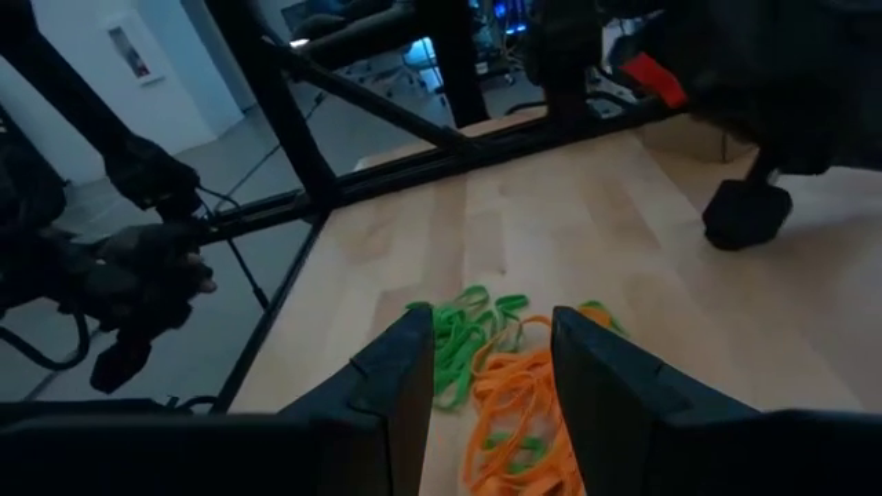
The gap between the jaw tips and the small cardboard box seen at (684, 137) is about 445 mm.
